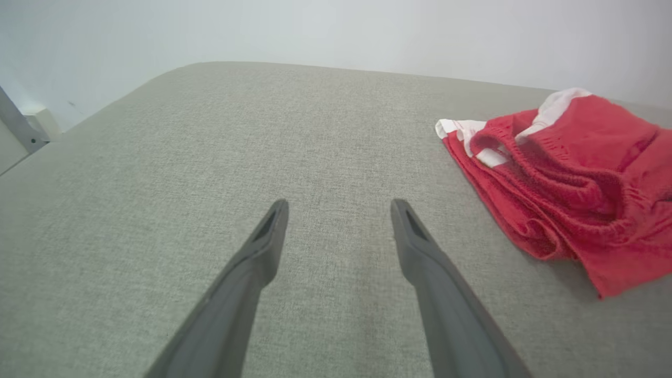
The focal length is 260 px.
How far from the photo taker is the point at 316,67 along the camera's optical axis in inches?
15.35

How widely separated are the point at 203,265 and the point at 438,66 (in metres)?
0.620

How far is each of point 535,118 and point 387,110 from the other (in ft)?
0.455

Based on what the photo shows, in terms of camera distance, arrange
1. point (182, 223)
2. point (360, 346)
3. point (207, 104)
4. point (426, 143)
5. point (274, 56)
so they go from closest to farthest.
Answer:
point (360, 346)
point (182, 223)
point (426, 143)
point (207, 104)
point (274, 56)

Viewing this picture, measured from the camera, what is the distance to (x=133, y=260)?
160mm

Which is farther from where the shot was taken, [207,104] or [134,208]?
[207,104]

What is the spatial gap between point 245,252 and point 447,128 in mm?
228

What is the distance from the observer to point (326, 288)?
0.154 metres

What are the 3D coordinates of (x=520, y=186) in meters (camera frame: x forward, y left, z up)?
(0.181, -0.132, 0.011)

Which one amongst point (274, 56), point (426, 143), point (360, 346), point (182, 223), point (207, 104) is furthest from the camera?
point (274, 56)

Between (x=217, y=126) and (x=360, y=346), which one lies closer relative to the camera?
(x=360, y=346)

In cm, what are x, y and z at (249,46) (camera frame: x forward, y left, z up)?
(56.7, 20.1, 35.5)

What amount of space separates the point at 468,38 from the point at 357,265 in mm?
596

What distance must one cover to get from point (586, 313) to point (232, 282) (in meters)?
0.204

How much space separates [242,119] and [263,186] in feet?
0.344

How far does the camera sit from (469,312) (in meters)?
0.063

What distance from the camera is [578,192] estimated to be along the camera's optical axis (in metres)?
0.158

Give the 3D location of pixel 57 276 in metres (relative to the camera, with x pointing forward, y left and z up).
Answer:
(0.149, 0.177, -0.047)

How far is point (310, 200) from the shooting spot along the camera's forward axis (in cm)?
19.3

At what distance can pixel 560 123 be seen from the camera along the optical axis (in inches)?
7.87

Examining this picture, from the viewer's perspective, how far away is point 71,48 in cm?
57.2

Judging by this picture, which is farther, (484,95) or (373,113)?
(484,95)

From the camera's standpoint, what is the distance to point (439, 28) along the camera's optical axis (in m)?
0.521
